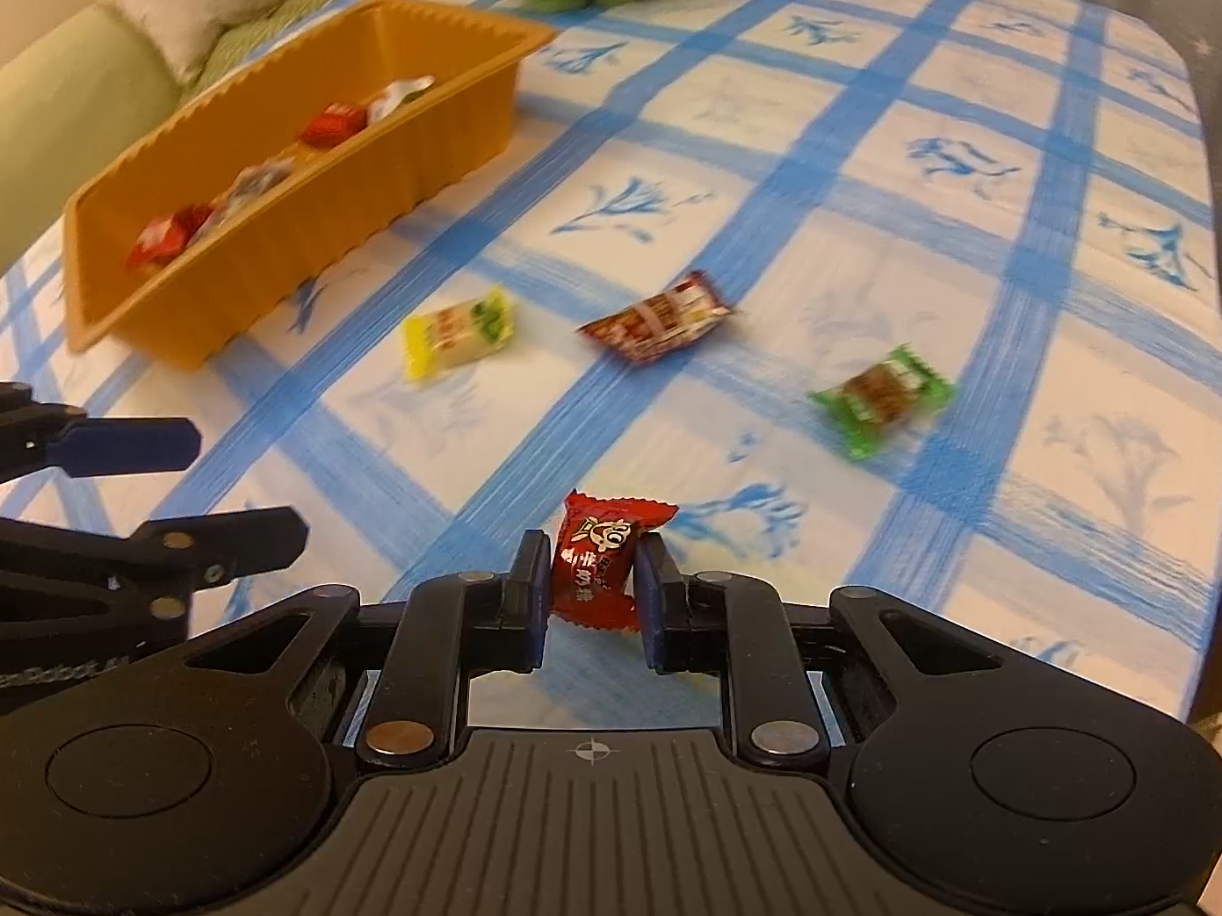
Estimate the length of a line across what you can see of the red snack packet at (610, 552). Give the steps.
True size ≈ 3.0 cm
Edge pixels: (594, 629), (622, 498)
Size in pixels = √((622 − 594)² + (629 − 498)²) = 134 px
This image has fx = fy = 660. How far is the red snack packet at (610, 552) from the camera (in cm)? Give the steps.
Depth = focal length × true size / size in pixels = 660 × 3.0 / 134 = 14.8 cm
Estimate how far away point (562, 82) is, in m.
0.372
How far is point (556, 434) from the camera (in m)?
0.224
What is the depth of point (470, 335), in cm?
24.5
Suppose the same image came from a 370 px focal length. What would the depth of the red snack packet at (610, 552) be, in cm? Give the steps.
Depth = focal length × true size / size in pixels = 370 × 3.0 / 134 = 8.3 cm
